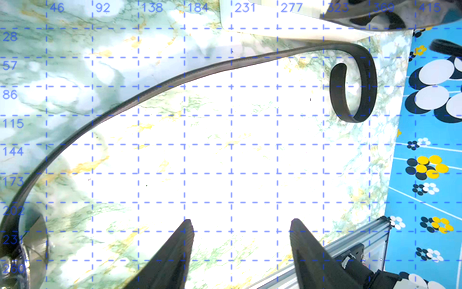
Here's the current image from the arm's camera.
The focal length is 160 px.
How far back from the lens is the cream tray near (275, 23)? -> 22.5 cm.
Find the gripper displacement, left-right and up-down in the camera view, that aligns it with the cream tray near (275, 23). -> Just 5.1 cm to the right and 11.6 cm up.
